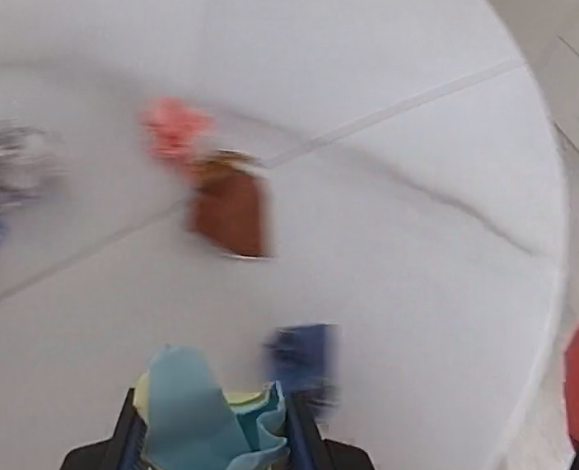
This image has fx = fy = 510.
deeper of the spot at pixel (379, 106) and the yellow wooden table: not in view
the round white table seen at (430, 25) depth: 50 cm
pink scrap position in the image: (174, 128)
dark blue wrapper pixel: (301, 358)
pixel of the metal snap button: not in frame
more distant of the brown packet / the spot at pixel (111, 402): the brown packet
